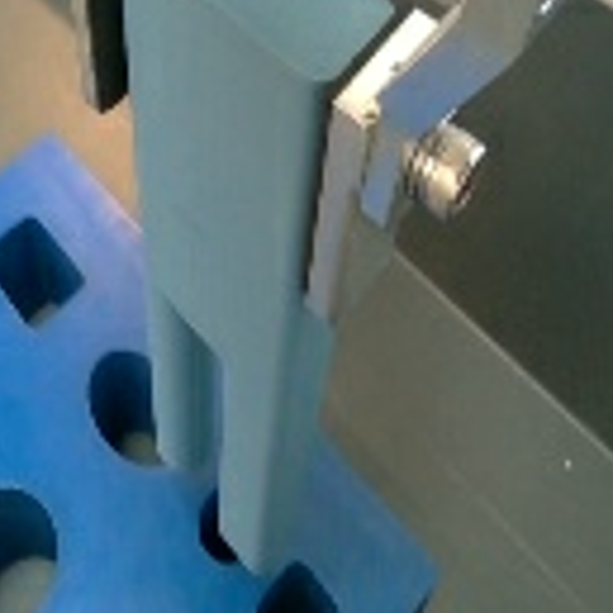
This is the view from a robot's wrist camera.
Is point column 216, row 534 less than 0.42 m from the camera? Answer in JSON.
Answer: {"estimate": true}
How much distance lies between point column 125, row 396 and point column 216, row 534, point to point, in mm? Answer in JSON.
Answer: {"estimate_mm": 66}
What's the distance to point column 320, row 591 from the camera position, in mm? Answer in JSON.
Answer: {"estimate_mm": 265}
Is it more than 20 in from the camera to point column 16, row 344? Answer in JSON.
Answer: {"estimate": false}
